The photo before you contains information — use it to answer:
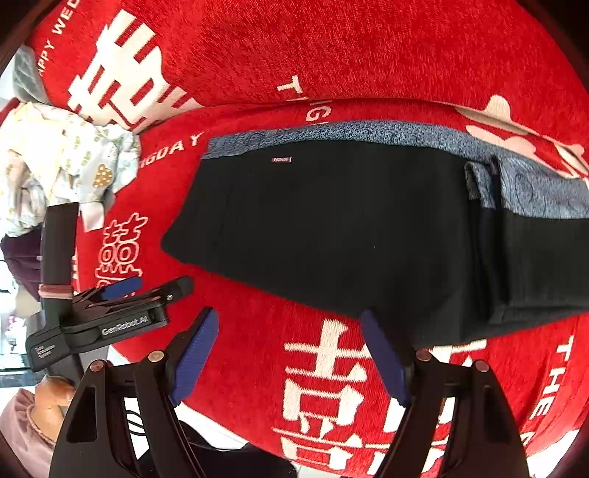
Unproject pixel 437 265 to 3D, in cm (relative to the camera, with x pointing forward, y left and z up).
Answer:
(15.4, -12.0, -1.2)

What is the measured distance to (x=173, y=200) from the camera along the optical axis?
0.318 metres

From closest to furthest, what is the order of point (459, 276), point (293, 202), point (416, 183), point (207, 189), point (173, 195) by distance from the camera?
point (459, 276) → point (416, 183) → point (293, 202) → point (207, 189) → point (173, 195)

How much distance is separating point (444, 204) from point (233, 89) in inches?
11.96

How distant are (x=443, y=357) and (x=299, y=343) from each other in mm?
139

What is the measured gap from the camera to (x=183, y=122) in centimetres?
34.0

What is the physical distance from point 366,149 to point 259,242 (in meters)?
0.140

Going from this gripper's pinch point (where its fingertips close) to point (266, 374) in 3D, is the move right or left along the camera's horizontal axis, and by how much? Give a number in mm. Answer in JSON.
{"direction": "left", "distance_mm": 25}

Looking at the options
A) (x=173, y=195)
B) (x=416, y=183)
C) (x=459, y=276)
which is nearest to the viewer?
(x=459, y=276)

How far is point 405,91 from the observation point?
18.4 cm

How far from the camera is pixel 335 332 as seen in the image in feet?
0.636

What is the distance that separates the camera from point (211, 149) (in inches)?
11.51

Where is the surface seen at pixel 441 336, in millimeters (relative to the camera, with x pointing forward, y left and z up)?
(140, -120, -68)

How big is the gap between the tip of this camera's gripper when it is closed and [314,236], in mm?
89

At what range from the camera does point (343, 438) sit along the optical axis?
0.172 meters

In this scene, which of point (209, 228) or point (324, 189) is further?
point (209, 228)

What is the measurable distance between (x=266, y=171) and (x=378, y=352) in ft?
0.676

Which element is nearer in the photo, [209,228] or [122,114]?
[209,228]

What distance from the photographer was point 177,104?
0.997 ft

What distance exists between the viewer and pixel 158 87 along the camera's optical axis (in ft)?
0.817

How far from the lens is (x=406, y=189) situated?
177 millimetres

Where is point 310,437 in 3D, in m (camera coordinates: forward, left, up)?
(0.186, -0.023, -0.206)

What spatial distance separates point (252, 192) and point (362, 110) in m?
0.178

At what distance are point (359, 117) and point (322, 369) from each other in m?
0.289

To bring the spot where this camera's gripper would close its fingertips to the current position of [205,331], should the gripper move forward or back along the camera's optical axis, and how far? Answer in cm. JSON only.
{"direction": "back", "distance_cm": 3.4}

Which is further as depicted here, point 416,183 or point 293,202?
point 293,202

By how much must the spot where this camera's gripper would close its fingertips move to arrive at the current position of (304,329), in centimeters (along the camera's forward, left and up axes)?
(7.6, -1.3, -3.8)
